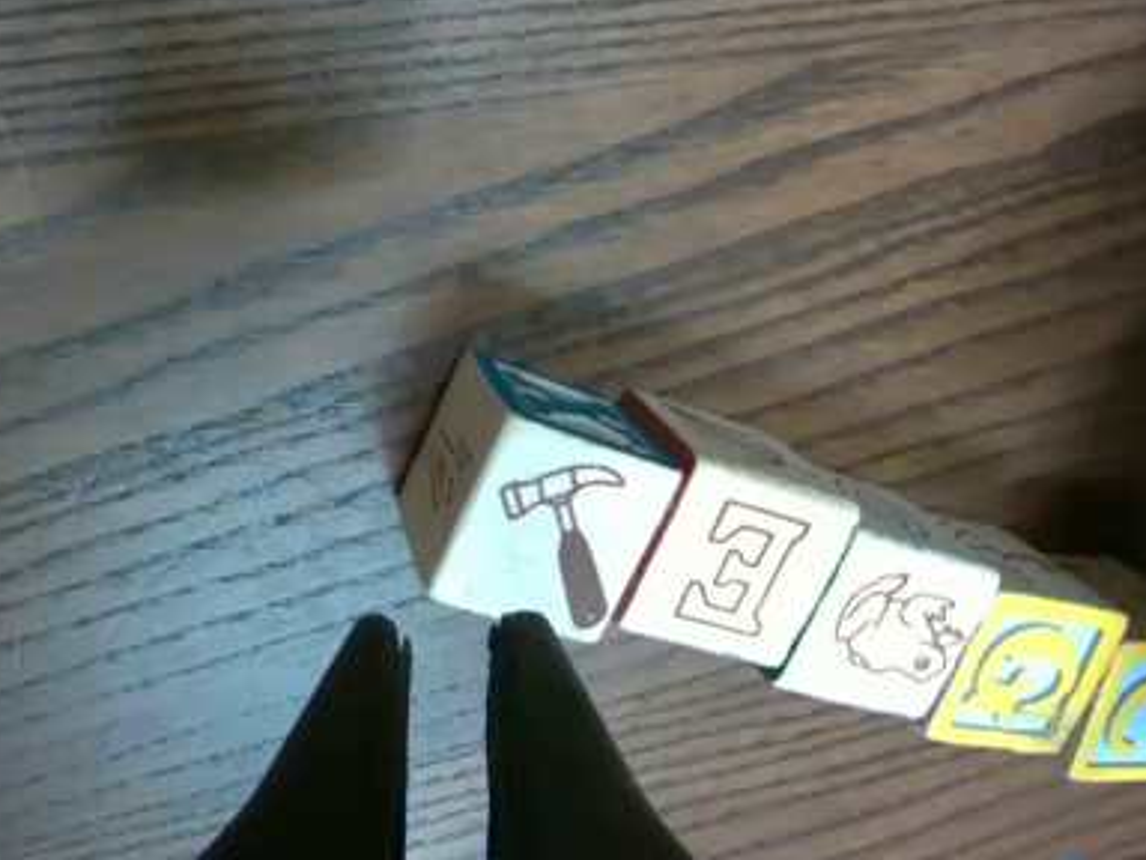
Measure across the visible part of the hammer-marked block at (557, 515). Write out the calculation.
True size ≈ 3.8 cm
Opposite edges: (418, 451), (640, 554)
Apparent size = √((640 - 418)² + (554 - 451)²) = 245 px
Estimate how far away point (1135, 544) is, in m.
0.199
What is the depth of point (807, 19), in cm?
15.3
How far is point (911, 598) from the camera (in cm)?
15.3
